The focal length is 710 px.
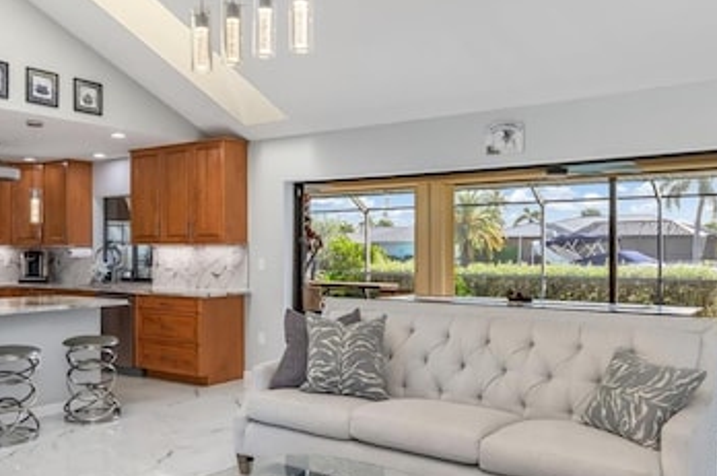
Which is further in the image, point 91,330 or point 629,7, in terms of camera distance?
point 91,330

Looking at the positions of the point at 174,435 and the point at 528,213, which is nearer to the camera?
the point at 174,435

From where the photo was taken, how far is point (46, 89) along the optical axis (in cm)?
577

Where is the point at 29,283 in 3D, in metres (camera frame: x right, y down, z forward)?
(-3.97, 0.54, 8.48)

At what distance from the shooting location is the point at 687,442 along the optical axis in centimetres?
287

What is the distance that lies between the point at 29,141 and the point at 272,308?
2912mm

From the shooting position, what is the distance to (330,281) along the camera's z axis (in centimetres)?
722

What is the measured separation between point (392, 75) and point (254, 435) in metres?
2.87

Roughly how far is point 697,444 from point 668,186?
3745 mm

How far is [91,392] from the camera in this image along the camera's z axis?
19.0 feet

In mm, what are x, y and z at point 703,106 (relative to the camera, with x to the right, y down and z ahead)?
(2253, -870, 4747)

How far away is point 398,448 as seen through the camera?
353cm

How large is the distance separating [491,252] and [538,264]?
16.2 inches

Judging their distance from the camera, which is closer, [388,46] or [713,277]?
[388,46]

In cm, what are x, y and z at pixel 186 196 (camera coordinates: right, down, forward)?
(-175, -42, 714)

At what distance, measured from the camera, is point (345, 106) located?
6081 millimetres

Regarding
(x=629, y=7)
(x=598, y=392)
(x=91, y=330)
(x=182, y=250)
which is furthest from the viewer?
(x=182, y=250)

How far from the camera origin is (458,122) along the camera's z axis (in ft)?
19.2

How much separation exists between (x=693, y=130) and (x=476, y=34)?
1.56 metres

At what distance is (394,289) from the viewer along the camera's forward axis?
268 inches

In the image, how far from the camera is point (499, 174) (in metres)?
5.90

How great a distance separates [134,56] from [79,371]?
2.69 m

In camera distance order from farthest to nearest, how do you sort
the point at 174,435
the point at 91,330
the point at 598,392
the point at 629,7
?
the point at 91,330
the point at 174,435
the point at 629,7
the point at 598,392
